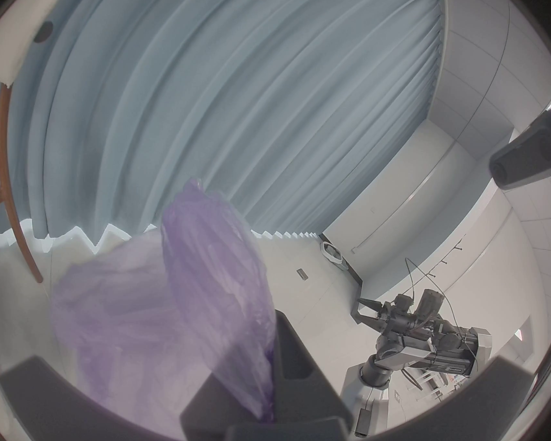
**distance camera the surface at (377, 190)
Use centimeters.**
242.2

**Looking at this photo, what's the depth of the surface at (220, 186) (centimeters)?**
81.5

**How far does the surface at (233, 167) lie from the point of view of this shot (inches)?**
30.6

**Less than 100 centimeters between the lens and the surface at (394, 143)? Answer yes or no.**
No

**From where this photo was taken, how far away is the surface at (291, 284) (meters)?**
1.262

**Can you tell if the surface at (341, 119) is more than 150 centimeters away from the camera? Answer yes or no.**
No

